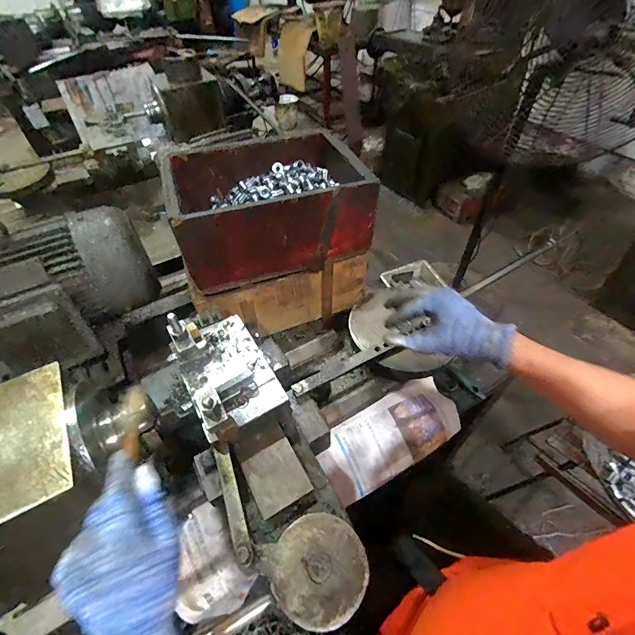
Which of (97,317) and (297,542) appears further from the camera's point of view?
(97,317)

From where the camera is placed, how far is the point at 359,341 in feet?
1.947

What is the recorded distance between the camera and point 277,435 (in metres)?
0.481

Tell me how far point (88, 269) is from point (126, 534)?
46.9cm

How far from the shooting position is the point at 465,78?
5.477 ft

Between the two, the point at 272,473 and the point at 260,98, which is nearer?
the point at 272,473

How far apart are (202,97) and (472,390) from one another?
1120 millimetres

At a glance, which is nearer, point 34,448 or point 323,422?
point 34,448

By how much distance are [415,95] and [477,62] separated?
608 millimetres

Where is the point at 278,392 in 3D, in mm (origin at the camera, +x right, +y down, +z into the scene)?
(-53, 102, 476)

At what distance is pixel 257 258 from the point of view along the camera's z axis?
0.633m

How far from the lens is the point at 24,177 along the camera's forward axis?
1.046 meters

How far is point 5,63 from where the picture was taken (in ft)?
6.362

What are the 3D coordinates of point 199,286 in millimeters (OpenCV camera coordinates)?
(-206, -54, 612)

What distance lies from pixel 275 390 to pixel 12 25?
8.761ft

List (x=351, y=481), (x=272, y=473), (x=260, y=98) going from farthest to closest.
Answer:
1. (x=260, y=98)
2. (x=351, y=481)
3. (x=272, y=473)

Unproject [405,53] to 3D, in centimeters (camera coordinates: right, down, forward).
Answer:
(51.6, -154.1, 204.5)

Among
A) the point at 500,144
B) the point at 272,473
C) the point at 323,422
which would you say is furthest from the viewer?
the point at 500,144

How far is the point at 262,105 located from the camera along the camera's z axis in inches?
48.18

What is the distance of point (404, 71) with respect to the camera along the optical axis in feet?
6.760

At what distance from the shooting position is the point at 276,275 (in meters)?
0.675

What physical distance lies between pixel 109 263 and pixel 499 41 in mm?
1539

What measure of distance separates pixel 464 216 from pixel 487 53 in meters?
0.888
